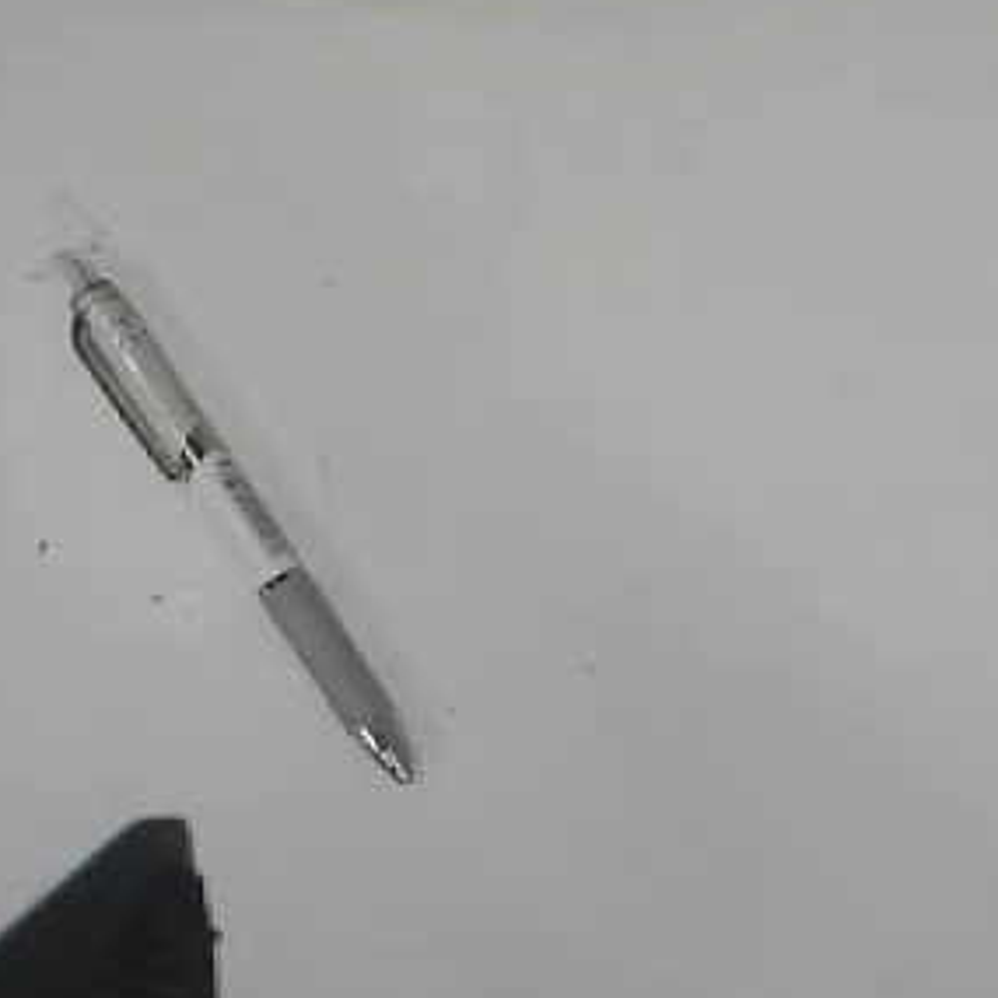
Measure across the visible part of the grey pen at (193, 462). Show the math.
Real size ~ 15.1 cm
Endpoints: (57, 258), (407, 782)
Apparent size = sqrt((407 - 57)**2 + (782 - 258)**2) = 630 px
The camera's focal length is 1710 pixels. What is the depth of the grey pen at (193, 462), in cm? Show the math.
Depth = focal length * real size / apparent size = 1710 * 15.1 / 630 = 41.0 cm
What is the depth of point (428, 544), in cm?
40.6
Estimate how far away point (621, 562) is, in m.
0.406
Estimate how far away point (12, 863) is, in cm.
39.6
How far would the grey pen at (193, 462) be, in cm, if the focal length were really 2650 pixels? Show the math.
Depth = focal length * real size / apparent size = 2650 * 15.1 / 630 = 63.5 cm
